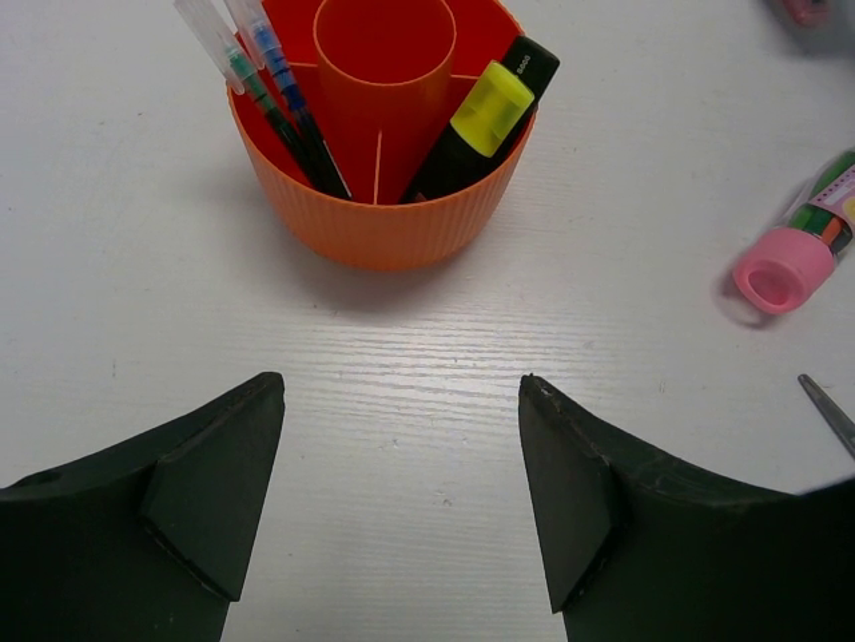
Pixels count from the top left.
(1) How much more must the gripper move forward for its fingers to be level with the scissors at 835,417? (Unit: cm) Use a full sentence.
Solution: Moving straight along its axis, the tool tip reaches the level of the scissors at 835,417 after 7.2 cm.
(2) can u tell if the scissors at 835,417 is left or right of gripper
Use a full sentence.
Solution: From the hand's current position, the scissors at 835,417 are to the right.
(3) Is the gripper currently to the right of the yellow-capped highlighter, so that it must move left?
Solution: no
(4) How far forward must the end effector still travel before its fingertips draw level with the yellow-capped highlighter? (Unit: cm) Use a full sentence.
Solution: For the fingertips to be even with the yellow-capped highlighter, the arm must advance 13.3 cm.
